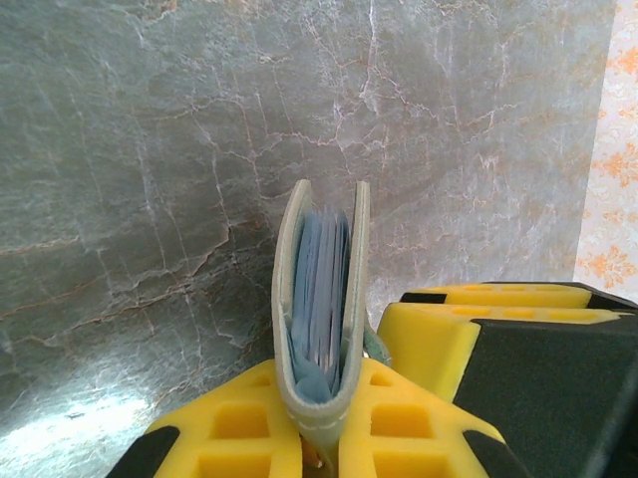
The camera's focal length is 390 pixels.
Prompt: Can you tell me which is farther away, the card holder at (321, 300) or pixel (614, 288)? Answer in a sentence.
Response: Between the card holder at (321, 300) and pixel (614, 288), the object deeper in the scene is pixel (614, 288).

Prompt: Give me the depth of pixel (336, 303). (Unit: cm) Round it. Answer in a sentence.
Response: Relative to the camera, pixel (336, 303) sits at a depth of 8 centimeters.

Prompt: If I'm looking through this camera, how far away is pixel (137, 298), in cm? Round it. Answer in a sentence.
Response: Pixel (137, 298) lies at roughly 10 centimeters from the camera.

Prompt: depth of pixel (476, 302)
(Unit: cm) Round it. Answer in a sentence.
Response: The z-distance from the camera to pixel (476, 302) is 14 centimeters.

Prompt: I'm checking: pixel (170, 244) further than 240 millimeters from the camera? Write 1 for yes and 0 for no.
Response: 0

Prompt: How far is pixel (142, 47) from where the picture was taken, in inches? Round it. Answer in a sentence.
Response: The distance between the lens and pixel (142, 47) is 4 inches.

